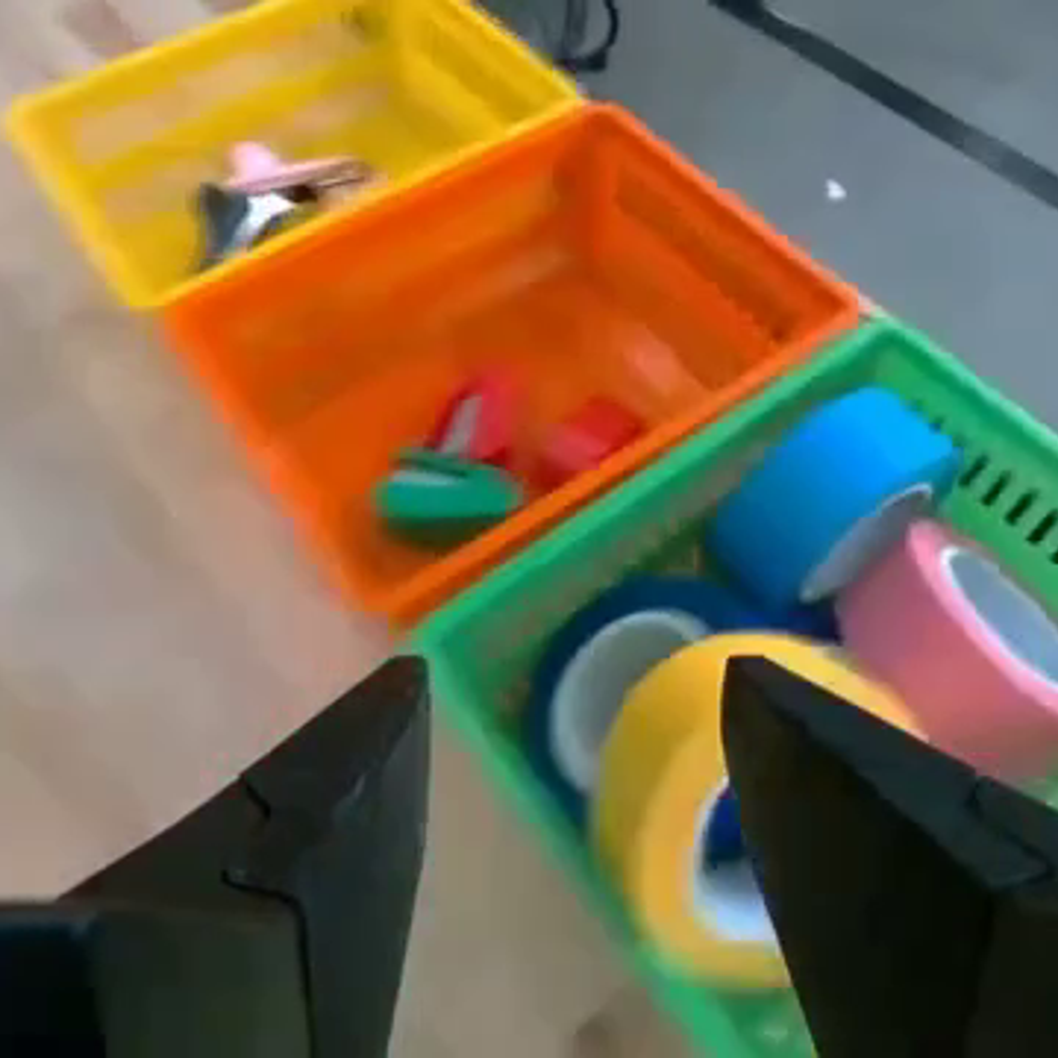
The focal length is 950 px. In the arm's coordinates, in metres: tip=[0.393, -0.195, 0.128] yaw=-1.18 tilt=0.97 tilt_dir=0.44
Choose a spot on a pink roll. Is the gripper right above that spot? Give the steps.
Pink roll: at (965, 653)
Where the gripper would land: (595, 876)
Offset right in the picture: about 0.079 m
Offset up in the picture: about 0.043 m
Picture right, in the arm's axes = (cos(yaw), sin(yaw)) = (cos(-1.18), sin(-1.18)) = (0.381, -0.925)
Picture up, in the arm's axes = (-sin(yaw), cos(yaw)) = (0.925, 0.381)
Move = offset right * picture right + offset up * picture up = 0.079 * (0.381, -0.925) + 0.043 * (0.925, 0.381) = (0.070, -0.057) m
Goal = tip + move = (0.393, -0.195) + (0.070, -0.057) = (0.463, -0.252) m
Distance to move = sqrt(0.070^2 + (-0.057)^2) = 0.090 m
Lined up (within 0.02 m)? 0.090 >= 0.02, so no
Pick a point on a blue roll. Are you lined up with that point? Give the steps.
Blue roll: at (830, 483)
Where the gripper would land: (595, 876)
Offset right in the picture: about 0.058 m
Offset up in the picture: about 0.082 m
Picture right, in the arm's axes = (cos(yaw), sin(yaw)) = (cos(-1.18), sin(-1.18)) = (0.381, -0.925)
Picture up, in the arm's axes = (-sin(yaw), cos(yaw)) = (0.925, 0.381)
Move = offset right * picture right + offset up * picture up = 0.058 * (0.381, -0.925) + 0.082 * (0.925, 0.381) = (0.098, -0.022) m
Goal = tip + move = (0.393, -0.195) + (0.098, -0.022) = (0.491, -0.217) m
Distance to move = sqrt(0.098^2 + (-0.022)^2) = 0.100 m
Lined up (within 0.02 m)? 0.100 >= 0.02, so no
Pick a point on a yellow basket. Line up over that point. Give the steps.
Yellow basket: at (130, 148)
Where the gripper would land: (595, 876)
Offset right in the picture: about -0.146 m
Offset up in the picture: about 0.245 m
Picture right, in the arm's axes = (cos(yaw), sin(yaw)) = (cos(-1.18), sin(-1.18)) = (0.381, -0.925)
Picture up, in the arm's axes = (-sin(yaw), cos(yaw)) = (0.925, 0.381)
Move = offset right * picture right + offset up * picture up = -0.146 * (0.381, -0.925) + 0.245 * (0.925, 0.381) = (0.171, 0.228) m
Goal = tip + move = (0.393, -0.195) + (0.171, 0.228) = (0.564, 0.033) m
Distance to move = sqrt(0.171^2 + 0.228^2) = 0.285 m
Lined up before the move (within 0.02 m)? 0.285 >= 0.02, so no
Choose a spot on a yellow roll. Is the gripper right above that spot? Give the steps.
Yellow roll: at (674, 780)
Where the gripper would land: (595, 876)
Offset right in the picture: about 0.015 m
Offset up in the picture: about 0.009 m
Picture right, in the arm's axes = (cos(yaw), sin(yaw)) = (cos(-1.18), sin(-1.18)) = (0.381, -0.925)
Picture up, in the arm's axes = (-sin(yaw), cos(yaw)) = (0.925, 0.381)
Move = offset right * picture right + offset up * picture up = 0.015 * (0.381, -0.925) + 0.009 * (0.925, 0.381) = (0.014, -0.010) m
Goal = tip + move = (0.393, -0.195) + (0.014, -0.010) = (0.407, -0.205) m
Distance to move = sqrt(0.014^2 + (-0.010)^2) = 0.017 m
Lined up (within 0.02 m)? 0.017 < 0.02, so yes
